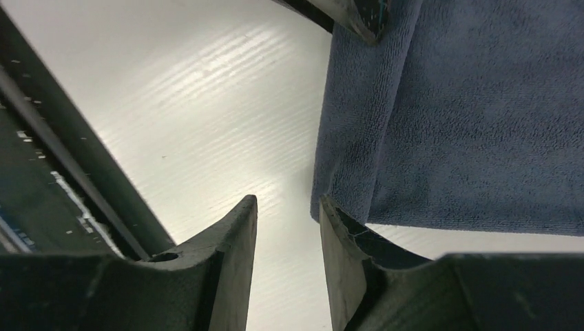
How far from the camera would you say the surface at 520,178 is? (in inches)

7 inches

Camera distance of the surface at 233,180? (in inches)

8 inches

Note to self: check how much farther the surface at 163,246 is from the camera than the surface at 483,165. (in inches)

2 inches

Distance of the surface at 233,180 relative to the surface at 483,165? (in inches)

6 inches

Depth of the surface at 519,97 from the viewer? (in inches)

7 inches

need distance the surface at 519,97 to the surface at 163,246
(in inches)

10 inches

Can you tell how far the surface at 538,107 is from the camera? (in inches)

7 inches

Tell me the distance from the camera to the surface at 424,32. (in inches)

6 inches

